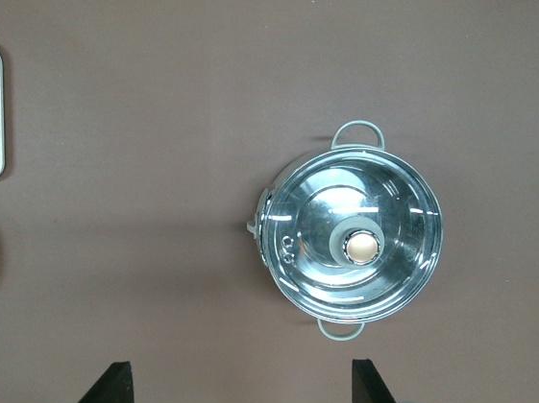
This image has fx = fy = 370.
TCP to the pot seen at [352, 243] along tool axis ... 29.0 cm.
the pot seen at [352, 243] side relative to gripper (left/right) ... Right.
